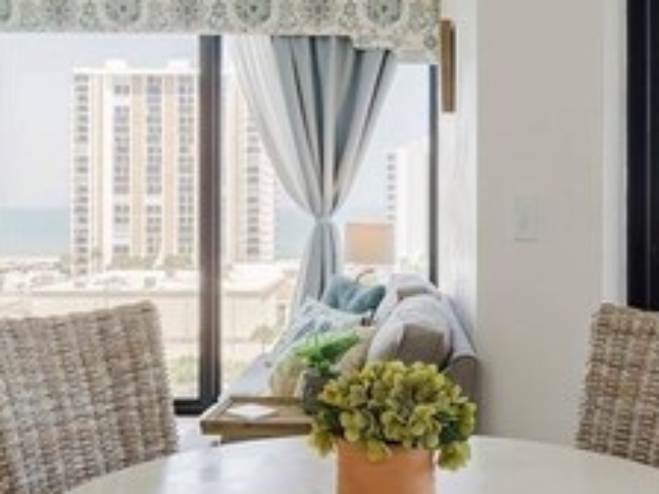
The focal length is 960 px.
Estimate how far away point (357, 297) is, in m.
4.859
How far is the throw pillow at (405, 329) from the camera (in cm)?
299.8
